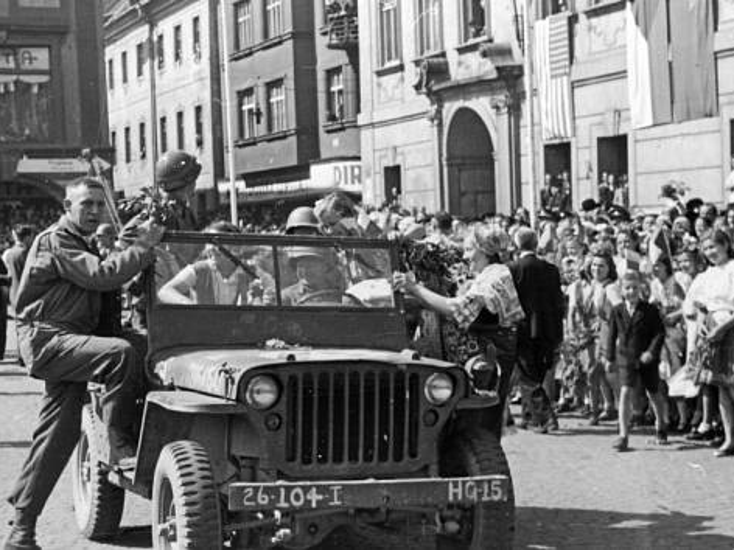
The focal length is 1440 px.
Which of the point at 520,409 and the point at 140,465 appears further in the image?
the point at 520,409

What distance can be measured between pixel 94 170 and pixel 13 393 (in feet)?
28.6

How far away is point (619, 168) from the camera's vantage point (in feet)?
80.7

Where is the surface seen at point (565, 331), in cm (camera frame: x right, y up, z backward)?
(200, -57, -1448)

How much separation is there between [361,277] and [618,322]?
4.61m

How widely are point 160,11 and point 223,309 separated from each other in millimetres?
48713

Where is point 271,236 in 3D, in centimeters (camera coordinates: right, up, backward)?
(-53, 21, -800)

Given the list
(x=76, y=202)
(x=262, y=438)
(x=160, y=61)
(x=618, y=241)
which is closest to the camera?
(x=262, y=438)

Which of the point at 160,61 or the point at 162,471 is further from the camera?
the point at 160,61

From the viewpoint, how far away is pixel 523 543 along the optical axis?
8.19 metres

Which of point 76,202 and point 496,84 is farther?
point 496,84

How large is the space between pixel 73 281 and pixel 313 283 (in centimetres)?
130

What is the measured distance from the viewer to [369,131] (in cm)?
3508

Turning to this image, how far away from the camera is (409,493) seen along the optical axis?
6614 millimetres

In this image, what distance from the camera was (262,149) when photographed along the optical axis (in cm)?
4588

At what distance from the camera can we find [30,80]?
45.0m

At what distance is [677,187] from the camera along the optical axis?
63.2 feet

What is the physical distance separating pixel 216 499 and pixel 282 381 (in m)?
0.61

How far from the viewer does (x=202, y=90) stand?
50712 mm

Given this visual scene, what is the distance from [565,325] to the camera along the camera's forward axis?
1461 centimetres

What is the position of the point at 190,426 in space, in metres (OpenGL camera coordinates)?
(-0.86, -0.74, -7.09)

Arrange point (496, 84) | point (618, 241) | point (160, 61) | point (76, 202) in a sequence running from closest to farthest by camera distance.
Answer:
point (76, 202) → point (618, 241) → point (496, 84) → point (160, 61)

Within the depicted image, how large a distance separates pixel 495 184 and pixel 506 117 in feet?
7.08
